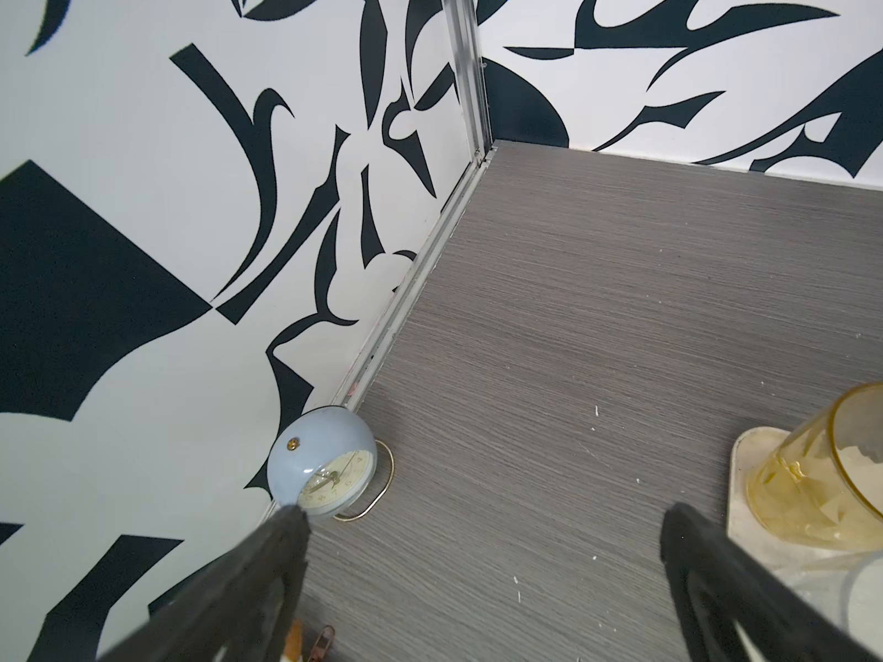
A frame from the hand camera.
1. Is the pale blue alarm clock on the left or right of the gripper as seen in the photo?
left
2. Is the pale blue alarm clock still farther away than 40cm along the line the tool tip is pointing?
no
